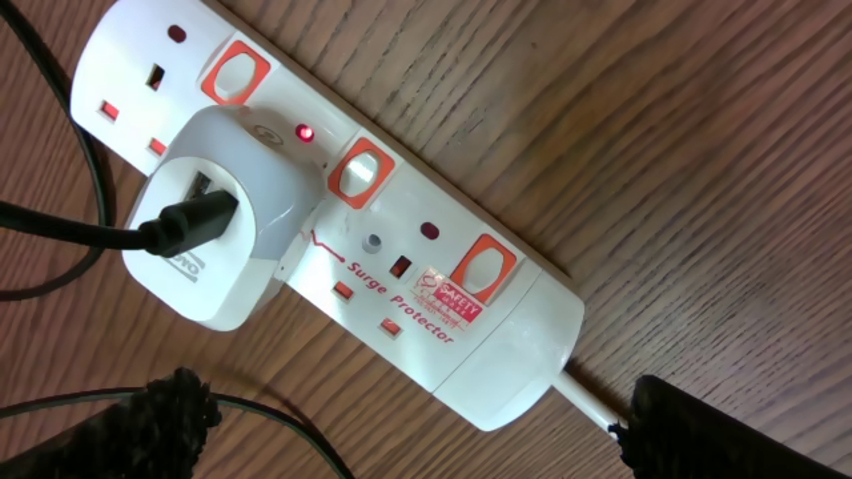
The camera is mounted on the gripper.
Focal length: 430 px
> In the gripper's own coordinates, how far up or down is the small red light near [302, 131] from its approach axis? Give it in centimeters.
4.3 up
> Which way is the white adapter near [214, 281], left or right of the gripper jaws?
left
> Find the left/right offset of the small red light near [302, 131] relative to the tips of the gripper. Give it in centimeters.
4.1 left
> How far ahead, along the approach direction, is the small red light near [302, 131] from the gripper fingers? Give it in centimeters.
7.7
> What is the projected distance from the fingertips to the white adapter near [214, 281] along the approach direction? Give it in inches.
1.8
